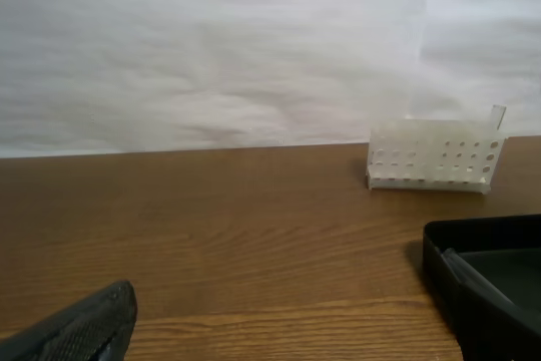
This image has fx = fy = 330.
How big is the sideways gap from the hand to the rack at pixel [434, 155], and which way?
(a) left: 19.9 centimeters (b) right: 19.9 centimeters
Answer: b
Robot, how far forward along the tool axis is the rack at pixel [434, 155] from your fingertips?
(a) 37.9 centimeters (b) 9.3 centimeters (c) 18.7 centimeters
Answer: a
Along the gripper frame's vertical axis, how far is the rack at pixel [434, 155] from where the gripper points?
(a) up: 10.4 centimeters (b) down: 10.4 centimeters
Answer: b
